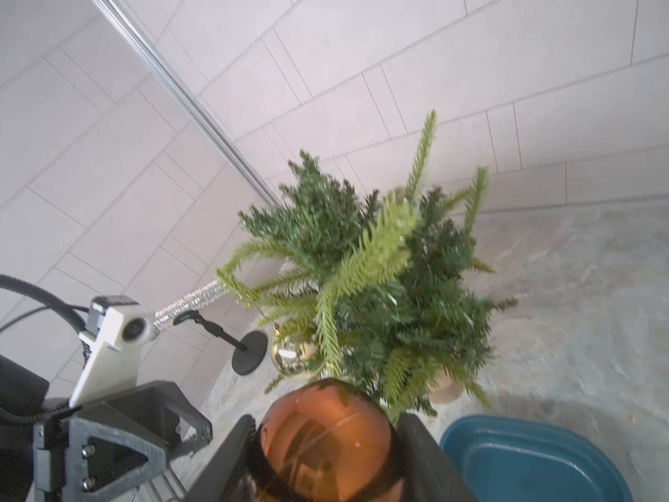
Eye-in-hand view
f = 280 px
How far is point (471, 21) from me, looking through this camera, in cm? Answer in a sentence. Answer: Looking through the camera, point (471, 21) is about 40.3 centimeters away.
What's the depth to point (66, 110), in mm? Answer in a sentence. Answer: Along the camera's viewing axis, point (66, 110) is 581 millimeters out.
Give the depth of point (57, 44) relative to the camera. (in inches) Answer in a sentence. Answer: The estimated depth of point (57, 44) from the camera is 22.5 inches.
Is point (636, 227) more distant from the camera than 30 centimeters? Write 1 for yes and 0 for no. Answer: 1
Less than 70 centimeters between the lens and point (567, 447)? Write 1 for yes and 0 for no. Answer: 1
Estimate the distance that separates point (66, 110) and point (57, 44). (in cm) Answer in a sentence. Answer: Point (57, 44) lies at a distance from point (66, 110) of about 11.6 centimeters.
